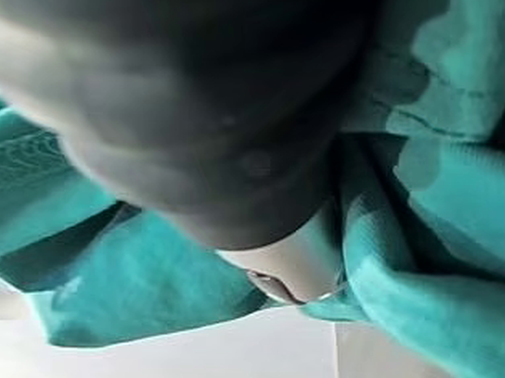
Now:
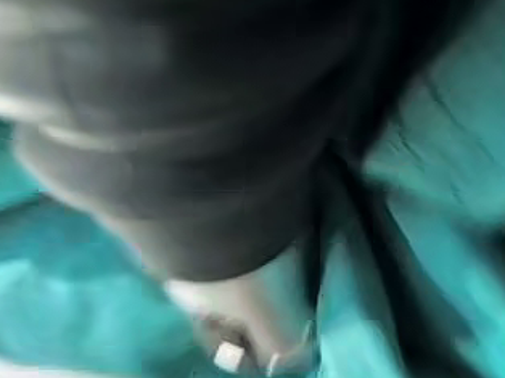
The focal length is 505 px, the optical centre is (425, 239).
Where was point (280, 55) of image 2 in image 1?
moved
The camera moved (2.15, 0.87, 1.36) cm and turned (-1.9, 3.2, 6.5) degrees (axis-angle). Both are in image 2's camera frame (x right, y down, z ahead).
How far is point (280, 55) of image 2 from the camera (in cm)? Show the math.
Match in image 1: it moved, so can't triangulate
Depth ≈ 6.6 cm
